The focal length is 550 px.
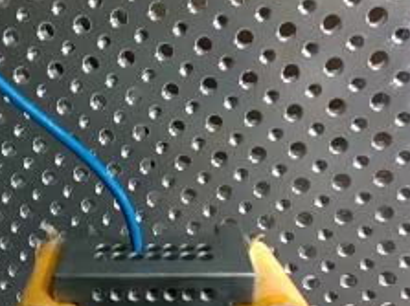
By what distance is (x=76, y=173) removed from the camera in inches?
12.33

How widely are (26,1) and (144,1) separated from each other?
0.062 metres

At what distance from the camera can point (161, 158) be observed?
0.303 metres

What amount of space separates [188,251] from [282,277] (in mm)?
21

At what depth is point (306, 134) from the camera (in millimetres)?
291

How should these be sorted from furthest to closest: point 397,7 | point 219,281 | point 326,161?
point 326,161
point 397,7
point 219,281

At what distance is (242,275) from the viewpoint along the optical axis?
11.0cm

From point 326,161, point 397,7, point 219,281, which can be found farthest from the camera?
point 326,161

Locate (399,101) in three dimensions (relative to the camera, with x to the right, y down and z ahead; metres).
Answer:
(0.093, -0.024, 0.282)

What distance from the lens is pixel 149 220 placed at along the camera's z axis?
317mm

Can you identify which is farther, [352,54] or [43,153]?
[43,153]

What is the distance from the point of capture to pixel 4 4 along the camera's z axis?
0.285m

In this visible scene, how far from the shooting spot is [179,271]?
11.0 centimetres

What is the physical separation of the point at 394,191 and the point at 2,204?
22.1cm

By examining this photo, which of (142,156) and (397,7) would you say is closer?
(397,7)

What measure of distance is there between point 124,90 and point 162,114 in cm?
2.4

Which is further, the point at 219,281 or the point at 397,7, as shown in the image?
the point at 397,7

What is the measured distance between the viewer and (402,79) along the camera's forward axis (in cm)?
28.0

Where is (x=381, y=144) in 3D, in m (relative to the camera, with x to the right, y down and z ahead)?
(0.088, -0.004, 0.293)

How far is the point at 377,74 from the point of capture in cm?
27.9

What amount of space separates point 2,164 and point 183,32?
130 mm

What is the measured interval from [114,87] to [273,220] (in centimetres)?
11.4

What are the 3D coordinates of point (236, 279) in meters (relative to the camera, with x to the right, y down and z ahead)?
(0.006, 0.025, 0.110)
